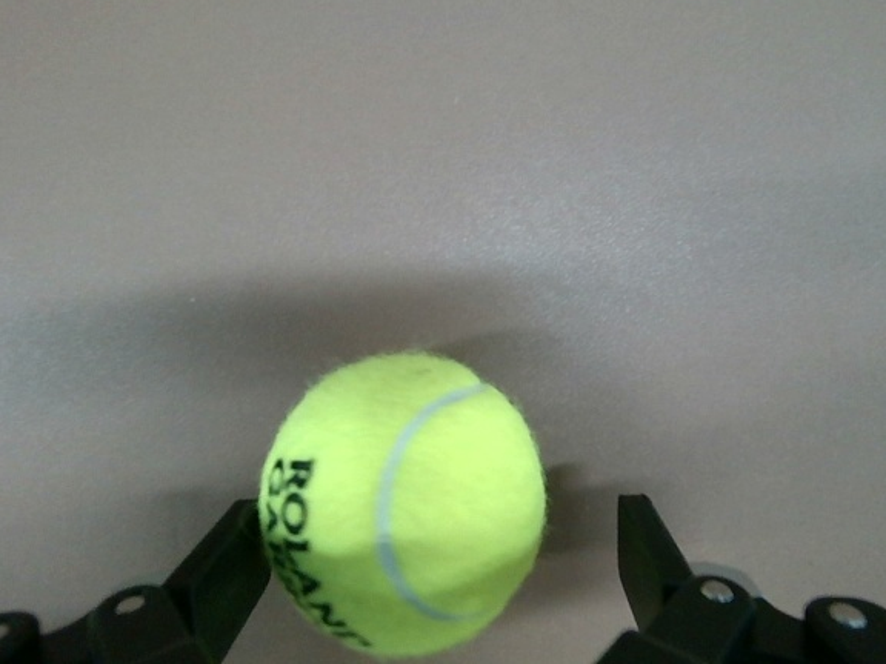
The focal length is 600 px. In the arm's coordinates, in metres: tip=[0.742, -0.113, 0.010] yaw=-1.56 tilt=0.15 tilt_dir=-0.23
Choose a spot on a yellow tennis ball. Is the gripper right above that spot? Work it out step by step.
Yellow tennis ball: pixel (403, 504)
Where the gripper would land: (444, 514)
Gap right in the picture ≈ -0.006 m
Gap up in the picture ≈ 0.018 m
Picture right, in the arm's axes = (cos(yaw), sin(yaw)) = (cos(-1.56), sin(-1.56)) = (0.011, -1.000)
Picture up, in the arm's axes = (-sin(yaw), cos(yaw)) = (1.000, 0.011)
Move = gap right × picture right + gap up × picture up = -0.006 × (0.011, -1.000) + 0.018 × (1.000, 0.011) = (0.018, 0.006) m
Goal = tip + move = (0.742, -0.113) + (0.018, 0.006) = (0.760, -0.107) m
Length of the move = √(0.018² + 0.006²) = 0.019 m
Lined up (within 0.02 m)? 0.019 < 0.02, so yes
